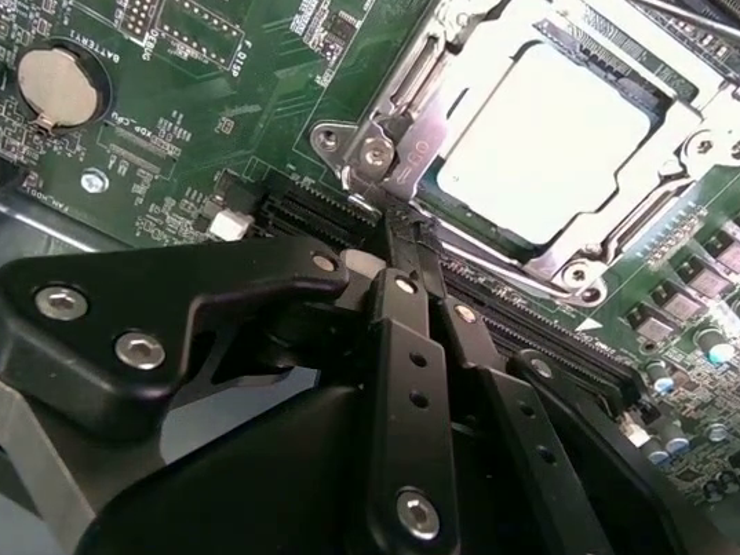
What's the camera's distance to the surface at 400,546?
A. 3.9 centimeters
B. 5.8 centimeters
B
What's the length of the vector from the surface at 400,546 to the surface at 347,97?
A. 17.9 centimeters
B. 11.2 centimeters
B
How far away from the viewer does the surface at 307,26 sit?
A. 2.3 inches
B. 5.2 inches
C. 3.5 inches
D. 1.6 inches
B
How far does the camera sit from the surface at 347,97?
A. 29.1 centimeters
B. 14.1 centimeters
B
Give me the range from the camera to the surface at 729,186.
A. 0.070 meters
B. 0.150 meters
B
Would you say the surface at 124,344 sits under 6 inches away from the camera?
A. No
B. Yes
B
